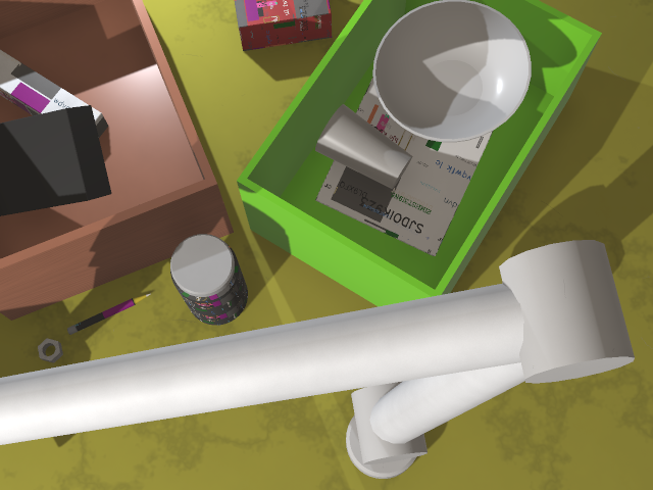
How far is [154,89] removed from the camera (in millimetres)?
1284

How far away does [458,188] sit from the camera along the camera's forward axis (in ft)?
3.831

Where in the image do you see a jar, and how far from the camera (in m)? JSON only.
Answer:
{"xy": [209, 279], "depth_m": 1.053}

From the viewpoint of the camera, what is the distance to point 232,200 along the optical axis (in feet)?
4.055

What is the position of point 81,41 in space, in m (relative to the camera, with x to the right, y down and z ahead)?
(-0.339, -0.281, 1.308)

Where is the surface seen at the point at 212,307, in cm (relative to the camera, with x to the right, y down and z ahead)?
(-13.2, 7.3, 109.7)

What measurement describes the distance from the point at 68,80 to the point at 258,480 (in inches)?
23.41

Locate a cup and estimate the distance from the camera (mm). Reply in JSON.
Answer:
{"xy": [362, 148], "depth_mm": 1116}

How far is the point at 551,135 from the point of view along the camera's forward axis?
1257 mm

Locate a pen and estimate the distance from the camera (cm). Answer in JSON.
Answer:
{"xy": [105, 314], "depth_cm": 118.2}

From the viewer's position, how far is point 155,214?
107.0cm

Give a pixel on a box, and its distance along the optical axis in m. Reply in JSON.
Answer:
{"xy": [23, 85], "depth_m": 1.244}

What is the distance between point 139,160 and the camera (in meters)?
1.252

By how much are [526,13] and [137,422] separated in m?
0.728

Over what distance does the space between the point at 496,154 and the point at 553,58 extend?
0.141m

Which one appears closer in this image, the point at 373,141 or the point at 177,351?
the point at 177,351

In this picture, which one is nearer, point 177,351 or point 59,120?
point 177,351

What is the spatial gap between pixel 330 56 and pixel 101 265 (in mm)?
371

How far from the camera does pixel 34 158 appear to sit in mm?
1146

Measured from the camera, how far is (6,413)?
27.19 inches
